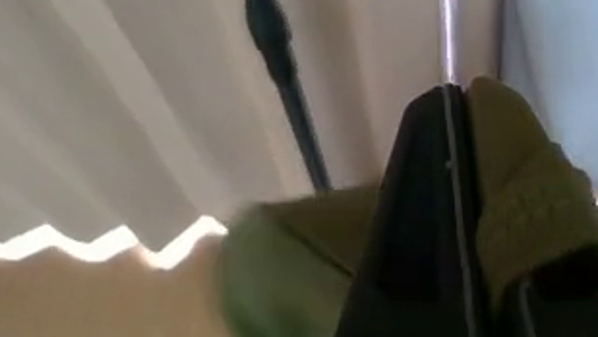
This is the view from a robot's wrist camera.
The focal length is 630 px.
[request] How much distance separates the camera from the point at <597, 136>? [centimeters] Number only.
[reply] 70.9
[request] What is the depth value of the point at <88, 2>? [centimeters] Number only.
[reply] 84.2
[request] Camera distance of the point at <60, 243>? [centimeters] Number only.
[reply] 147.8
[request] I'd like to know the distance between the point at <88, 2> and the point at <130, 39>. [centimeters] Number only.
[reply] 7.0
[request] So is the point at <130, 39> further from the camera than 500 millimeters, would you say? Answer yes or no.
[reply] Yes
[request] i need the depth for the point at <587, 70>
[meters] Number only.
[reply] 0.676
